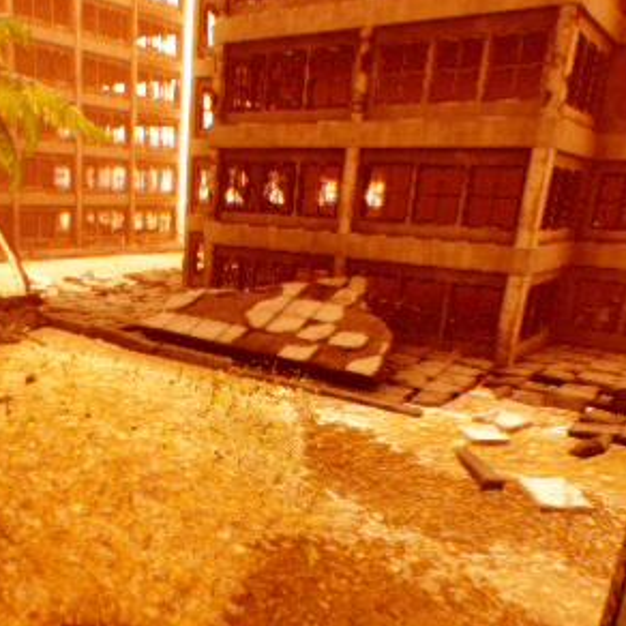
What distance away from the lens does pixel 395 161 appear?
20604 millimetres

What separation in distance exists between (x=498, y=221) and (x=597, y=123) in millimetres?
11593

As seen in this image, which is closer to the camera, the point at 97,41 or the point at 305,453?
the point at 305,453

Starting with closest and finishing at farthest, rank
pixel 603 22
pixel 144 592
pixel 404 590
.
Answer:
pixel 144 592
pixel 404 590
pixel 603 22

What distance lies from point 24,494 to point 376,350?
10.7 meters

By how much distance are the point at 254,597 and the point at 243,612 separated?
1.01 feet

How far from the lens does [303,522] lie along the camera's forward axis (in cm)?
914

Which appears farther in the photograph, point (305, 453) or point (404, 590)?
point (305, 453)

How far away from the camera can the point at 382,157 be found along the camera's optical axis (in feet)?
68.1

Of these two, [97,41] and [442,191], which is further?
[97,41]

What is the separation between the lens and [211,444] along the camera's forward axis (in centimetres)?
1122

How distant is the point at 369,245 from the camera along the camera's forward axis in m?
20.9

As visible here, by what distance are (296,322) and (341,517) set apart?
8.78 meters

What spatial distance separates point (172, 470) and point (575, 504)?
264 inches

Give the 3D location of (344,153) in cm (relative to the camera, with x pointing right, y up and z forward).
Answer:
(67, 439, 2129)

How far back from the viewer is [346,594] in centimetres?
863

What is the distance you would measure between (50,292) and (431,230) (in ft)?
49.2

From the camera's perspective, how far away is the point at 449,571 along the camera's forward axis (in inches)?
386

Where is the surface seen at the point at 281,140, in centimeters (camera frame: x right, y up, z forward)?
(-114, 501, 2197)

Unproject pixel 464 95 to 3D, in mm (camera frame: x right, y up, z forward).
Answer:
(6290, 9322, 34641)

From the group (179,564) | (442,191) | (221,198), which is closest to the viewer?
(179,564)

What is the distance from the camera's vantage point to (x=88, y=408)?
11208 millimetres

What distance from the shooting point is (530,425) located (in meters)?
15.3
